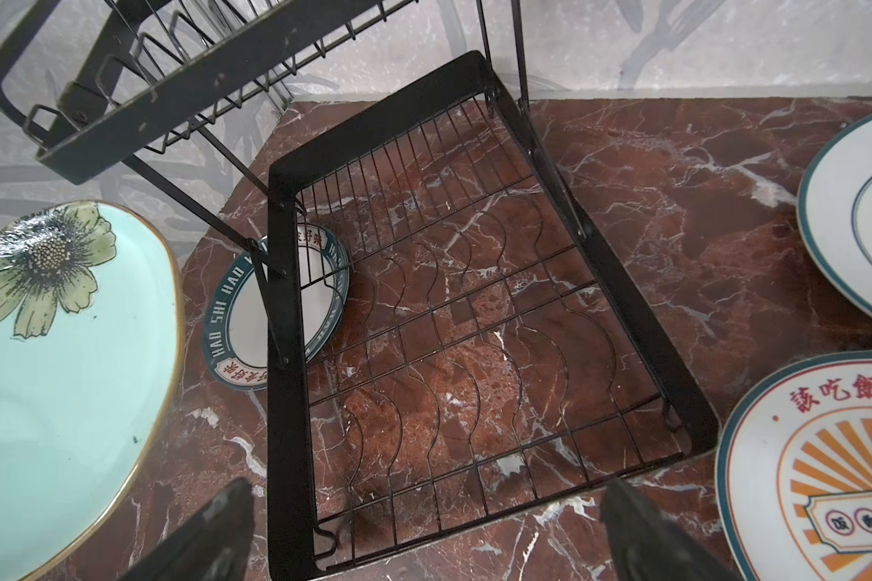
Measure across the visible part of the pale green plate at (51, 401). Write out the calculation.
Real size ≈ 20.1 cm
Edge pixels: (61, 205), (61, 558)
Size in the image = 558 - 205 = 353 px
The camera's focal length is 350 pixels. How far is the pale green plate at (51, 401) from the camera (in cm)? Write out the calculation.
Depth = focal length · real size / size in the image = 350 · 20.1 / 353 = 19.9 cm
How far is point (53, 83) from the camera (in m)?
0.452
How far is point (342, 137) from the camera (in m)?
0.428
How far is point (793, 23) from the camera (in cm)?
30.3
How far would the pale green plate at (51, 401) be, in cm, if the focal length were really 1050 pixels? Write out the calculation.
Depth = focal length · real size / size in the image = 1050 · 20.1 / 353 = 59.8 cm
